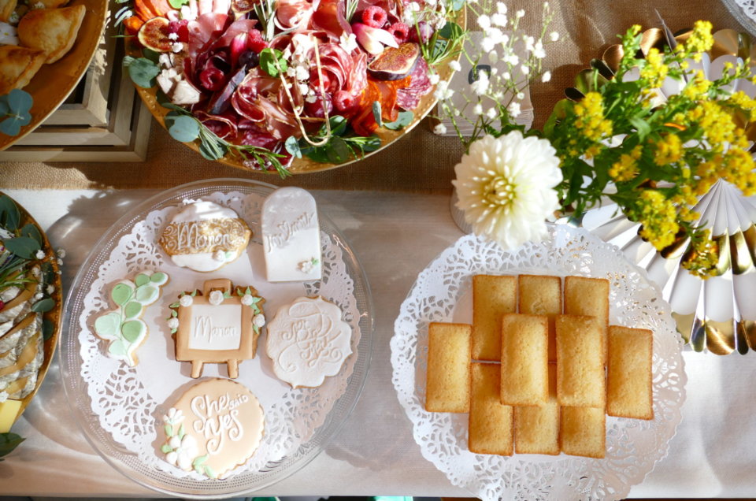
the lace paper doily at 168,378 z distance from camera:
66.8cm
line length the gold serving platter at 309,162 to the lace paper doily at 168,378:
25.0cm
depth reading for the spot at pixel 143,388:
66.3cm
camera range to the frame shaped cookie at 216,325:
66.5cm
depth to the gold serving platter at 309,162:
62.6cm
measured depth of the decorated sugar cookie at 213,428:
65.0cm
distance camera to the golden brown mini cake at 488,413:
64.2cm
